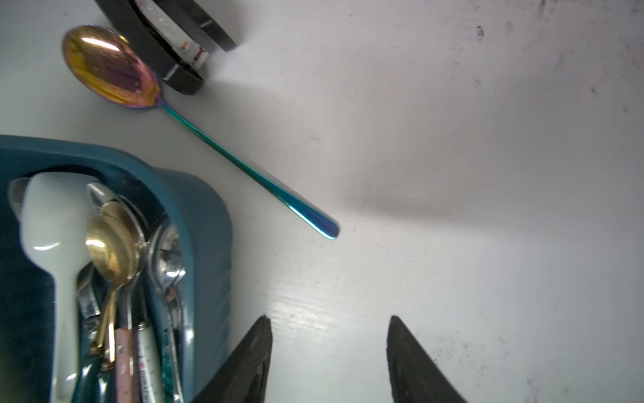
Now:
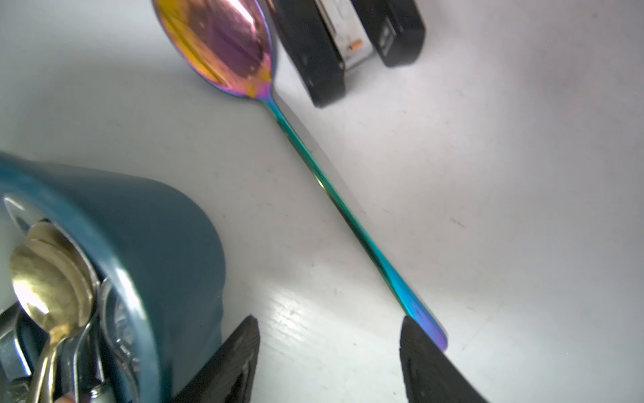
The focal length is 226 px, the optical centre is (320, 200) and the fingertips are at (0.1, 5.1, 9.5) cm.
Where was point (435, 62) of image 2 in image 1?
[258, 37]
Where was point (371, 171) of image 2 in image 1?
[242, 125]
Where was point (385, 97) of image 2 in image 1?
[234, 72]
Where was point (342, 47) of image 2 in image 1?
[177, 50]
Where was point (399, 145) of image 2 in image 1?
[254, 100]
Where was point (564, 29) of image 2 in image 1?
out of view
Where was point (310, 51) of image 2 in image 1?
[154, 59]
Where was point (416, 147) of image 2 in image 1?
[266, 97]
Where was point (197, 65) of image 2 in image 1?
[107, 96]
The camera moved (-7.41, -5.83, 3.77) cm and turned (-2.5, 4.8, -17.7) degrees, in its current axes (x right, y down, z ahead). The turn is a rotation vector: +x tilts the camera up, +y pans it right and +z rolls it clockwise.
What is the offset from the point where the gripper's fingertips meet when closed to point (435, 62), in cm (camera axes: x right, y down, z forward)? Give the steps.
Same point in image 1: (258, 37)
Lens distortion: small
With the camera's turn undone = (258, 37) rotated by (2.5, -4.8, 17.7) degrees = (292, 4)
Parallax in x = 292 - 435 = -143 px
Pixels from centre = 292 - 320 = -28 px
Depth = (focal length × move right - pixels from centre × move ahead) / parallax = (226 × (-7.41) - (-28) × 3.77) / (-143) = (-1674.66 - (-105.56)) / (-143) = -1569.1 / (-143) = 11.0 cm
Right of the camera ≈ 5.6 cm
Down from the camera ≈ -6.3 cm
From the fingertips = (right, down, depth) - fingertips = (5.6, -6.3, 11.0) - (0.1, 5.1, 9.5) = (5.5, -11.4, 1.5) cm
If I closed now, would that point be between the fingertips? no
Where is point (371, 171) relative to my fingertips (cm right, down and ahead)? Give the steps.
Same point in image 1: (242, 125)
Lens distortion: small
With the camera's turn undone = (242, 125) rotated by (2.5, -4.8, 17.7) degrees = (249, 87)
Parallax in x = 249 - 371 = -122 px
Pixels from centre = 249 - 320 = -71 px
Depth = (focal length × move right - pixels from centre × move ahead) / parallax = (226 × (-7.41) - (-71) × 3.77) / (-122) = (-1674.66 - (-267.67)) / (-122) = -1406.99 / (-122) = 11.5 cm
Right of the camera = (x - centre x) × depth / focal length = (371 - 320) × 11.5 / 226 = 2.6 cm
Down from the camera = (y - centre y) × depth / focal length = (171 - 200) × 11.5 / 226 = -1.5 cm
From the fingertips = (right, down, depth) - fingertips = (2.6, -1.5, 11.5) - (0.1, 5.1, 9.5) = (2.5, -6.6, 2.0) cm
If I closed now, would that point be between the fingertips? no
